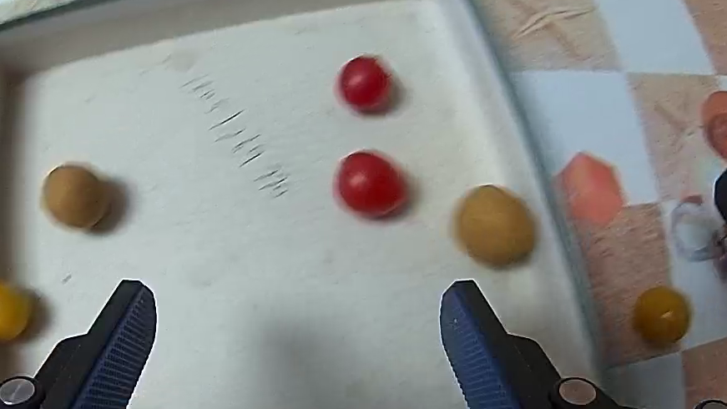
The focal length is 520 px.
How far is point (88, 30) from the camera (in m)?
0.21
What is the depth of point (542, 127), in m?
0.20
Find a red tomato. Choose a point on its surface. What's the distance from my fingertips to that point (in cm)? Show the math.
Where the fingertips would meet: at (296, 287), depth ≈ 13.1 cm
Red tomato: at (368, 184), depth ≈ 16.7 cm
Forward = object depth − fingertip depth = 16.7 − 13.1 = 3.6 cm
Right of the fingertips ≈ 2.4 cm
Down from the fingertips ≈ -2.5 cm
Total distance = √(forward² + right² + down²) = √(3.6² + 2.4² + (-2.5)²) = 5.0 cm
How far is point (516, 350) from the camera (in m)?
0.09
